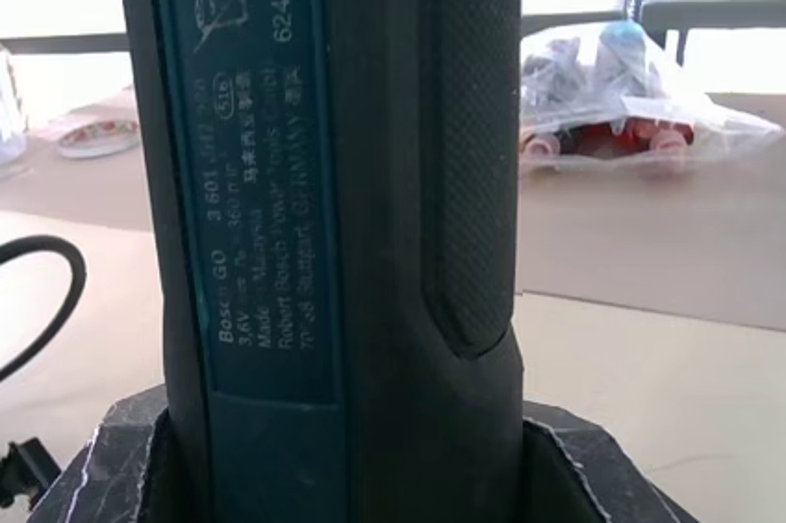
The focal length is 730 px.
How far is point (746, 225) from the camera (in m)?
0.426
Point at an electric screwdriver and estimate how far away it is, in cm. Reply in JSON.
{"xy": [325, 36], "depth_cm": 5.8}
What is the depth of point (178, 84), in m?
0.062
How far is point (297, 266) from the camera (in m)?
0.062
